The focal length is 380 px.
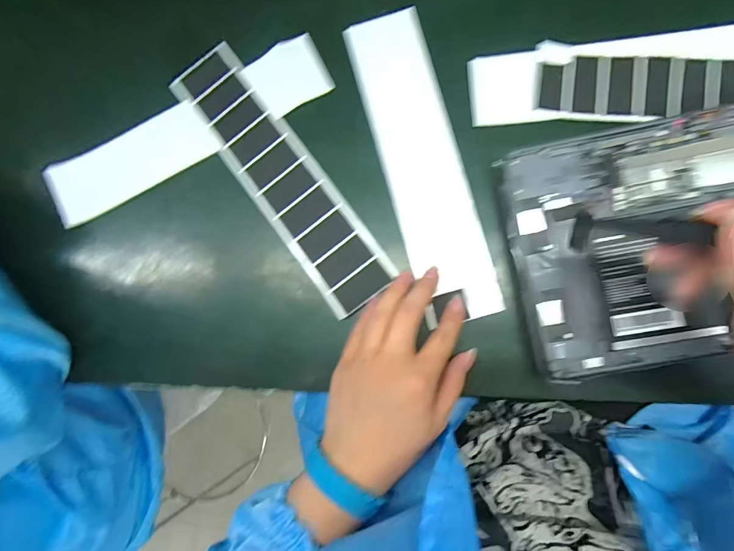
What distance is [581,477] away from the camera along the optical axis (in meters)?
0.261

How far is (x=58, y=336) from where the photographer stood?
33.7cm

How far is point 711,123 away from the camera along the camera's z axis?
0.263 m

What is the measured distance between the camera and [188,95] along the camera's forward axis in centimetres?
35.8

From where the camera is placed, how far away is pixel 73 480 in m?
0.512

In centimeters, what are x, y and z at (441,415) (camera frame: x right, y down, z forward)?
(5.4, 10.0, 26.8)

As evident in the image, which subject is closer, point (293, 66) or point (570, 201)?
point (570, 201)

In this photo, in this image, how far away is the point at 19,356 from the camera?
0.298m

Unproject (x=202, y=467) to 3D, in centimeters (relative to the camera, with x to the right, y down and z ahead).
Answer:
(-49.1, 57.4, 114.9)

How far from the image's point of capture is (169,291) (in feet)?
1.143

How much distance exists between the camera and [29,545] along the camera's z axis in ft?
1.601

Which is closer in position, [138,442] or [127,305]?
[127,305]

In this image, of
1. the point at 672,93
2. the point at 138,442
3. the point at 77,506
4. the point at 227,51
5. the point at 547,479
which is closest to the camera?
the point at 547,479

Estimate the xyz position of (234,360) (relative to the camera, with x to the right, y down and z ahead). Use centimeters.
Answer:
(-11.5, 7.5, 33.5)

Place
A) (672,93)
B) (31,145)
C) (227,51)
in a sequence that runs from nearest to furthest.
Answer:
(672,93) → (227,51) → (31,145)

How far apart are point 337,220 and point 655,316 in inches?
9.72

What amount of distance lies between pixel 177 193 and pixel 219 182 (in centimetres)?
4.2

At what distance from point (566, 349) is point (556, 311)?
0.028 meters

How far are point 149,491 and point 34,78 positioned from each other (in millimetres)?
618

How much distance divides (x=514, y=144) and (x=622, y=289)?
13.8 cm

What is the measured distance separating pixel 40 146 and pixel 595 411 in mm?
661

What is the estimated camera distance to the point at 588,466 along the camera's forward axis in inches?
10.72

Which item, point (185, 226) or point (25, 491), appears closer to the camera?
point (185, 226)
